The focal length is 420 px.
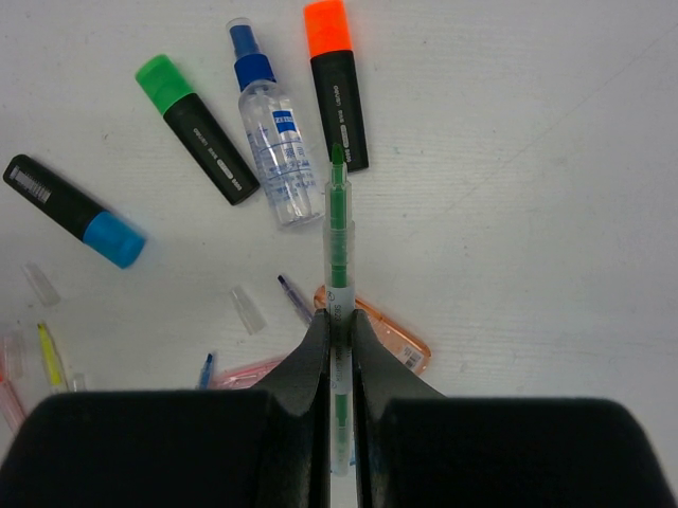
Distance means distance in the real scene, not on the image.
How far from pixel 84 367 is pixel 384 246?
23.1 cm

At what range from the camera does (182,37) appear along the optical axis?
275 mm

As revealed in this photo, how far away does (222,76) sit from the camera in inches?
10.84

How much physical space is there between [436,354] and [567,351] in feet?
0.280

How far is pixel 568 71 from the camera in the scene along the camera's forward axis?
0.855 ft

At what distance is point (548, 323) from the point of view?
272 mm

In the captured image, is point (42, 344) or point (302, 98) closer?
point (302, 98)

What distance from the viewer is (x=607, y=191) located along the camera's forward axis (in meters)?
0.264

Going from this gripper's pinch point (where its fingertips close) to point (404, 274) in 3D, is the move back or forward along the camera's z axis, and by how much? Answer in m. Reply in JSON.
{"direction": "forward", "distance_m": 0.127}

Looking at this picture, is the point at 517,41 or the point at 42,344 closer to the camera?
the point at 517,41

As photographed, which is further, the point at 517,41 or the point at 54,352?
the point at 54,352

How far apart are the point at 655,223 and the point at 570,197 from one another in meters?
0.056

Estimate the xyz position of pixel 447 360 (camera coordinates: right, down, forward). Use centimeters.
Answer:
(6.7, 6.7, 27.8)

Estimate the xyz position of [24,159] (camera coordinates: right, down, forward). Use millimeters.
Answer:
(-218, -69, 278)

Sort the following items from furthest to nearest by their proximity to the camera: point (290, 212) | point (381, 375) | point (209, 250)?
point (209, 250)
point (290, 212)
point (381, 375)

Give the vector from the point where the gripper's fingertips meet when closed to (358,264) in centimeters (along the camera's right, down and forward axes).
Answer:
(0.9, -1.5, 12.8)

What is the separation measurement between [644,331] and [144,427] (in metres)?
0.317

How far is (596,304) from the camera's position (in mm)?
269

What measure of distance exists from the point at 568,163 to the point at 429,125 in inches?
3.62

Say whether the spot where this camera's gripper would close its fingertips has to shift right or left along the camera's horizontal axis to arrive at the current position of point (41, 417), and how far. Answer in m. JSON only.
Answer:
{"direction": "left", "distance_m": 0.023}

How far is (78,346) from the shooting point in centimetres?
29.5

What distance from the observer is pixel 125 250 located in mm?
272

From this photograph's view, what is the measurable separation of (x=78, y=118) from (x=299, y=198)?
0.561ft

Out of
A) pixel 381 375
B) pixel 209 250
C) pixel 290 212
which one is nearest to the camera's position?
pixel 381 375

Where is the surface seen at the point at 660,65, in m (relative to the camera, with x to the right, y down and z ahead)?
(0.195, -0.122, 0.257)

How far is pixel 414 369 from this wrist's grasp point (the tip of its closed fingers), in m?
0.136

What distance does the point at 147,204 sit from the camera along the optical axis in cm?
28.5
